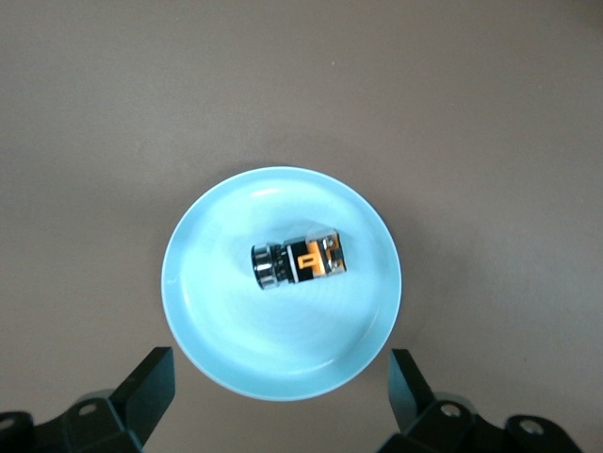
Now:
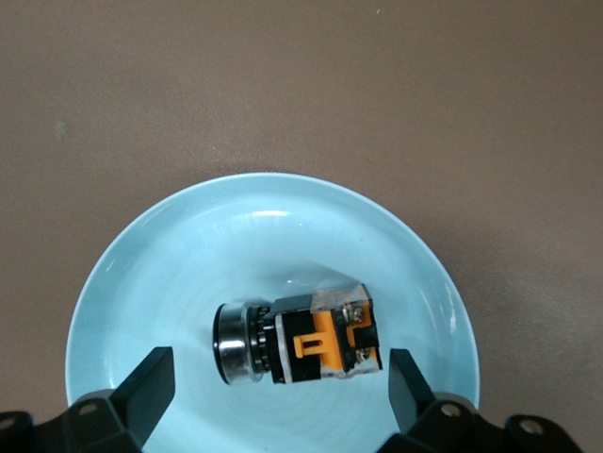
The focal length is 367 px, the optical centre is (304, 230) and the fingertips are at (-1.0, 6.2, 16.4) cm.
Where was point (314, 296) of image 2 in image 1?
[306, 236]
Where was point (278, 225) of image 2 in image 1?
[281, 197]
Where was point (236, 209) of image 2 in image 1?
[255, 190]
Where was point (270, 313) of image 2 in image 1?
[283, 246]
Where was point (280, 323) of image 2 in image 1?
[289, 249]
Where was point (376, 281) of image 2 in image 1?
[341, 227]
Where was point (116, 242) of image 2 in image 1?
[186, 214]
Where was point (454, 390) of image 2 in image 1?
[388, 283]
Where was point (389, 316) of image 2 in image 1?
[350, 245]
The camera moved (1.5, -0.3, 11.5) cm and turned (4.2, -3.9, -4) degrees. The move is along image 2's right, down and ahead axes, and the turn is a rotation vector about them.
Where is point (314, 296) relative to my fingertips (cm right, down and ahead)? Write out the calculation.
In image 1: (306, 236)
Lens distortion: small
Corrected for the turn = (306, 236) rotated by (-4.2, 3.9, 4) degrees = (330, 264)
Parallax in y = 264 - 296 = -32 px
Pixels from centre = 264 - 230 = 34 px
Depth = (focal length · move down - pixels from centre · move ahead) / parallax = (367 · (-0.3) - 34 · 11.5) / (-32) = (-110.1 - 391) / (-32) = -501.1 / (-32) = 15.7 cm
Right of the camera = (x - centre x) · depth / focal length = (314 - 304) · 15.7 / 367 = 0.4 cm
Down from the camera = (y - centre y) · depth / focal length = (296 - 230) · 15.7 / 367 = 2.8 cm
Offset = (right, down, depth) - fingertips = (0.4, 2.8, 15.7) - (-1.0, 6.2, 16.4) = (1.4, -3.4, -0.7) cm
Between the fingers? no
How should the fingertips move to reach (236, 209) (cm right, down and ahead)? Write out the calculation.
In image 1: (255, 190)
Lens distortion: small
Corrected for the turn = (255, 190) rotated by (-4.2, 3.9, 4) degrees = (282, 215)
Parallax in x = 282 - 236 = 46 px
Pixels from centre = 282 - 304 = -22 px
Depth = (focal length · move right - pixels from centre · move ahead) / parallax = (367 · 1.5 - (-22) · 11.5) / 46 = (550.5 - (-253)) / 46 = 803.5 / 46 = 17.5 cm
Right of the camera = (x - centre x) · depth / focal length = (236 - 304) · 17.5 / 367 = -3.2 cm
Down from the camera = (y - centre y) · depth / focal length = (209 - 230) · 17.5 / 367 = -1.0 cm
Offset = (right, down, depth) - fingertips = (-3.2, -1.0, 17.5) - (-1.0, 6.2, 16.4) = (-2.2, -7.2, 1.1) cm
Between the fingers? no
